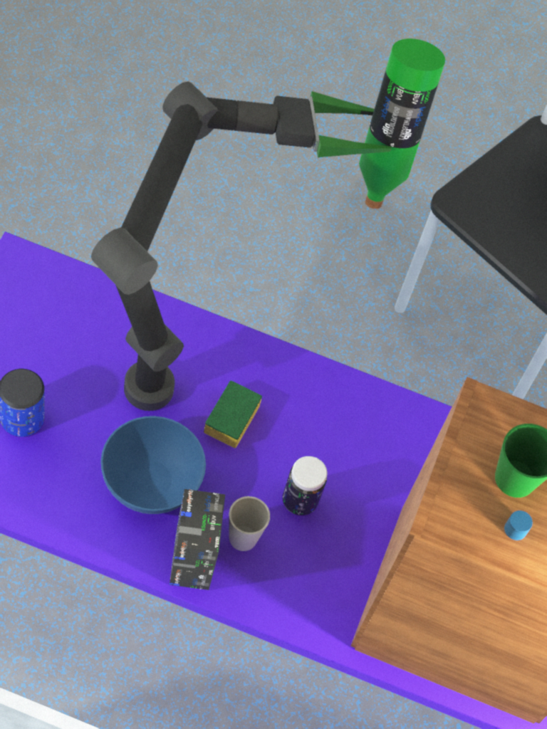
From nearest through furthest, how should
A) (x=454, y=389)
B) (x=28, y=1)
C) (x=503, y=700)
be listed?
(x=503, y=700)
(x=454, y=389)
(x=28, y=1)

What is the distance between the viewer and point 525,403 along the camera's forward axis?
2208 millimetres

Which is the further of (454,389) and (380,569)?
(454,389)

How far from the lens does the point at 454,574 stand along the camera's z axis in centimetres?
212.7

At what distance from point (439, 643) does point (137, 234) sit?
2.506 feet

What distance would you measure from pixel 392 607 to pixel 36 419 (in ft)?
2.225

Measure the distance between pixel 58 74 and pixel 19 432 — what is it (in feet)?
5.933

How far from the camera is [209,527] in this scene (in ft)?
7.783

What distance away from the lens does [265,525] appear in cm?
246.2

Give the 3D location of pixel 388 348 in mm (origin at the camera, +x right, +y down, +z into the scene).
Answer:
(286, -40, 3847)

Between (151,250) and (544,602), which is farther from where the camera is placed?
(151,250)

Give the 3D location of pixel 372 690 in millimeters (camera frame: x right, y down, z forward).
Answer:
(219, 718, 3408)

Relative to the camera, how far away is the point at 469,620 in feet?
7.316

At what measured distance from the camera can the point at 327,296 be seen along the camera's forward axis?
12.791 ft

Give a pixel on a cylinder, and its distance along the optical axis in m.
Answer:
(518,525), 2.078 m

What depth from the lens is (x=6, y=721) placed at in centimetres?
227.9

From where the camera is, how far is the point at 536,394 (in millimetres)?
3837

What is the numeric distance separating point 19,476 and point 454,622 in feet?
2.516

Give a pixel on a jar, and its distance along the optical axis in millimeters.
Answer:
[305, 485], 2485 millimeters
